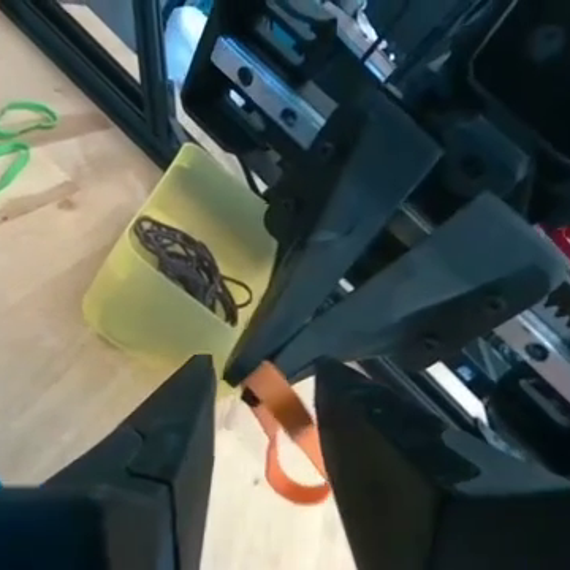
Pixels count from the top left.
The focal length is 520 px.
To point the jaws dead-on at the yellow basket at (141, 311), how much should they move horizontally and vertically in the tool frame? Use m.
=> The gripper should go 0.051 m to the left and 0.059 m down.
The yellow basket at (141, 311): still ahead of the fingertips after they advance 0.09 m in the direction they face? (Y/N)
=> Y
